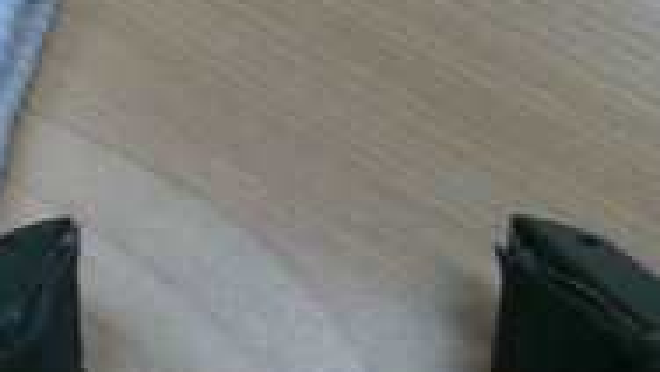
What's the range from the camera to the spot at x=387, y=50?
It's about 134 mm away.
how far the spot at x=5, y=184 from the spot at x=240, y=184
roughly 38 mm
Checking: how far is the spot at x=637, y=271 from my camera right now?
Its depth is about 82 mm.
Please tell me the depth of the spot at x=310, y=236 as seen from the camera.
Depth: 117 mm.
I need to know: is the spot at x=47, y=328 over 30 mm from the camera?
yes
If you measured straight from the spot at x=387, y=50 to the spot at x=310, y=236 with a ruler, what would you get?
Somewhere around 37 mm.
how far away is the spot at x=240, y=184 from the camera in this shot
Depth: 120 mm.
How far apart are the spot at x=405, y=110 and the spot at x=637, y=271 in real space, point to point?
Best guess: 55 mm.
